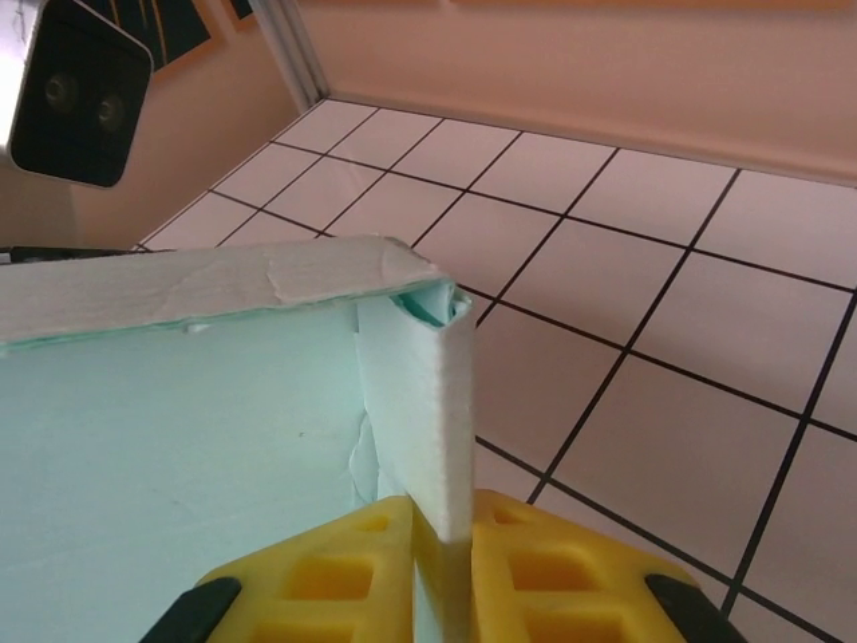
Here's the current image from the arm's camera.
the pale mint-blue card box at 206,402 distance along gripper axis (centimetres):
2
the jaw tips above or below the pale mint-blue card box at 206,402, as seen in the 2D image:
below
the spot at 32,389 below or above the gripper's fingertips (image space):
above
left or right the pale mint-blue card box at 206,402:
left
